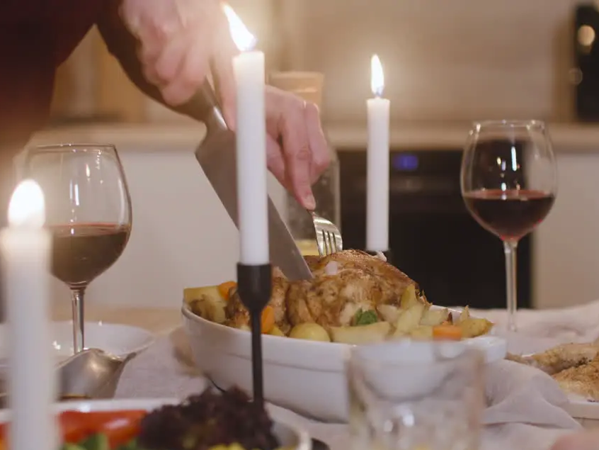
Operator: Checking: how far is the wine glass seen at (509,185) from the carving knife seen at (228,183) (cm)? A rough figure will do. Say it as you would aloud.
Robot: Forty-four centimetres
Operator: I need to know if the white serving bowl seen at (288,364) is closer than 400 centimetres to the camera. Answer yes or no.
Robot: Yes
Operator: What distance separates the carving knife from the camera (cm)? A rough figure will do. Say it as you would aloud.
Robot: One hundred fifty-one centimetres
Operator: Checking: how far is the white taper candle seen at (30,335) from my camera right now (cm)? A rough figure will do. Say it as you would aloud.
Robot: One hundred two centimetres
